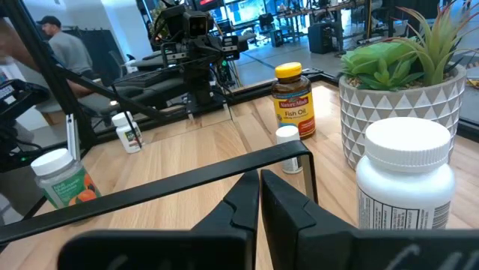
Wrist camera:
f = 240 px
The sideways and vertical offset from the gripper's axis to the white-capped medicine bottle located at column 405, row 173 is 4.1 inches right and 1.0 inches down.
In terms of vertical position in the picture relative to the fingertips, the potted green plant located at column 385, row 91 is further up.
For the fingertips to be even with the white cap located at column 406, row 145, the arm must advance 2.2 inches.
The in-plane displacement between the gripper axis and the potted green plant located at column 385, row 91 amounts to 6.0 inches right and 0.4 inches up.
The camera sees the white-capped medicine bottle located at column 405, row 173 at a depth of 6.5 inches.
